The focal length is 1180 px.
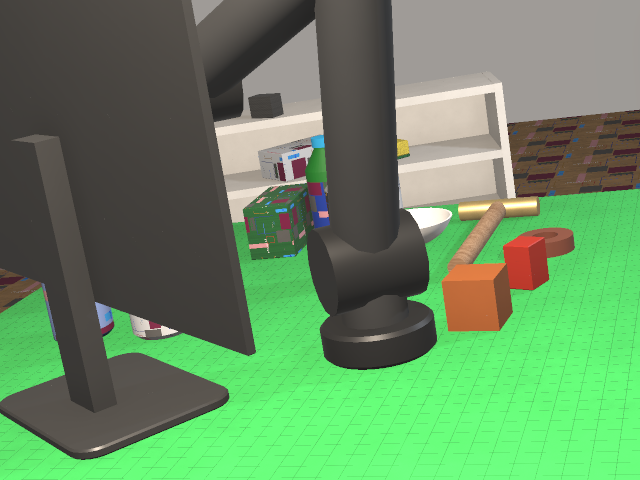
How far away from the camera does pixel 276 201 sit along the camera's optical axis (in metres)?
1.646

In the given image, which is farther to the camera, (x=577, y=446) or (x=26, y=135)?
(x=26, y=135)

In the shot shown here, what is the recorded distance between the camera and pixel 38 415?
117.2 centimetres

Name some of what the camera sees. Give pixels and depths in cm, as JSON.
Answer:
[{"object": "hammer", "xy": [489, 223], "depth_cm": 155.4}]

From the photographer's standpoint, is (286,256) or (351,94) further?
(286,256)

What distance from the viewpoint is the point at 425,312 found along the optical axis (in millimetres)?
1209

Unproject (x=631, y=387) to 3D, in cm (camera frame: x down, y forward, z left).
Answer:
(12.9, 103.5, -27.2)

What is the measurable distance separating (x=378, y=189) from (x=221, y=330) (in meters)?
0.255

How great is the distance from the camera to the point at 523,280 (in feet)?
4.376

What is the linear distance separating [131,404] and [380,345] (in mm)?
251

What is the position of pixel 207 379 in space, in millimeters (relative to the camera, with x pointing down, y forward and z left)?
(144, 1223, 116)

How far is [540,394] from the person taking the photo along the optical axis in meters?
1.052

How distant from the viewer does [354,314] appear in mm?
1189

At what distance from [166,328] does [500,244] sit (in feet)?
1.485

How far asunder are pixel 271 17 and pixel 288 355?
0.368m

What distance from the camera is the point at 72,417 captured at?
1.152 m

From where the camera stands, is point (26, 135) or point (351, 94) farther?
point (26, 135)

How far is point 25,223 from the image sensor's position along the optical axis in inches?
48.73
